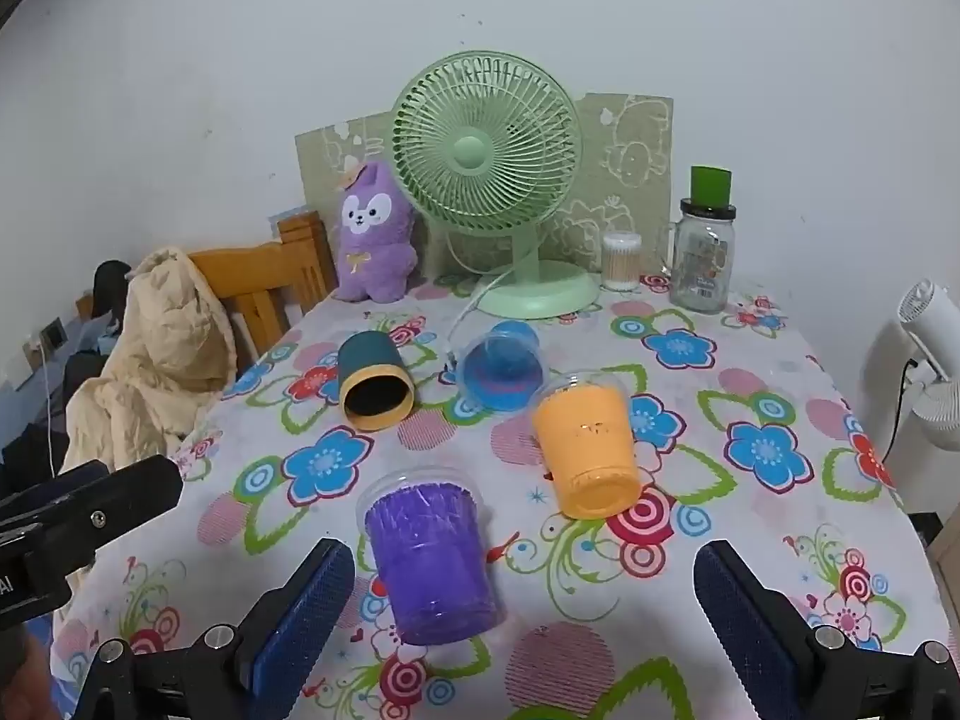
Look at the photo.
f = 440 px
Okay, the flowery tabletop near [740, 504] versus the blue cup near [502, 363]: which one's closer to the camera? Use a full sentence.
Weighing the flowery tabletop near [740, 504] against the blue cup near [502, 363] for camera distance, the nearer is the flowery tabletop.
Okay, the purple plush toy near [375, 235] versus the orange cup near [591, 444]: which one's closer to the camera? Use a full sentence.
Weighing the purple plush toy near [375, 235] against the orange cup near [591, 444] for camera distance, the nearer is the orange cup.
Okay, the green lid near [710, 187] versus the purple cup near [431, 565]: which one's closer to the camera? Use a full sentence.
Weighing the green lid near [710, 187] against the purple cup near [431, 565] for camera distance, the nearer is the purple cup.
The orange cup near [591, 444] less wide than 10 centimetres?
yes
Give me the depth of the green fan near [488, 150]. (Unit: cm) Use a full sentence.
The green fan near [488, 150] is at a depth of 36.8 centimetres.
